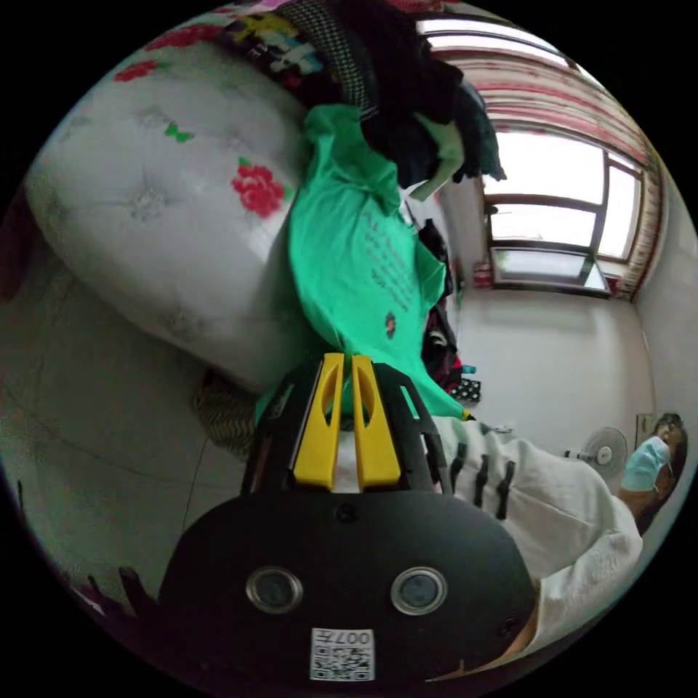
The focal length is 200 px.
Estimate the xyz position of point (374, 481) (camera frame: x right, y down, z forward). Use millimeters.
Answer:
(8, 42, 60)

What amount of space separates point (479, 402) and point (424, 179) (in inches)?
75.70

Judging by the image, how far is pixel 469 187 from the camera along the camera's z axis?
4.023 ft

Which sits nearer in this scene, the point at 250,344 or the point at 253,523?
the point at 253,523

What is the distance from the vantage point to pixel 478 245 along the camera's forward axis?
1764 millimetres

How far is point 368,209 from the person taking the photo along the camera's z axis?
0.408 metres

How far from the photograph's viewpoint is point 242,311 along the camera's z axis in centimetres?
20.5

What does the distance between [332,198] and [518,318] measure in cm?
237.1

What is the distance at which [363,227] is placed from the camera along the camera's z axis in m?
0.396

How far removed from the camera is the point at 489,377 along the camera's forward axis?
1.771m

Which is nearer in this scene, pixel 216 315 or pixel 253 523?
pixel 253 523

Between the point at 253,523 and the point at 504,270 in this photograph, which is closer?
the point at 253,523

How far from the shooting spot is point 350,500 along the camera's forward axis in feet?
0.162

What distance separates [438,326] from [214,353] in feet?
3.152

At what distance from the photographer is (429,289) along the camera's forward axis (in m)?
0.772

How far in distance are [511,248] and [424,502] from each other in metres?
2.870

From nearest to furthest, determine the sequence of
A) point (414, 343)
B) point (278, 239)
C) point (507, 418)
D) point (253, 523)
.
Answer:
point (253, 523) → point (278, 239) → point (414, 343) → point (507, 418)

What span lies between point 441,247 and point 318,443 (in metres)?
0.898

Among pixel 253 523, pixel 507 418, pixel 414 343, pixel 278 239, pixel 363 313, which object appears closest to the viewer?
pixel 253 523

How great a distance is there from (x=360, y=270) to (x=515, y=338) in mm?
2179

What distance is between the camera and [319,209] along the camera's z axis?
28.4cm

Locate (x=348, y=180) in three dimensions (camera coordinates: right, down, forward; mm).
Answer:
(-5, -358, 329)

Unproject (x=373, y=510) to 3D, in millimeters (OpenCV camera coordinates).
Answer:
(6, 43, 47)
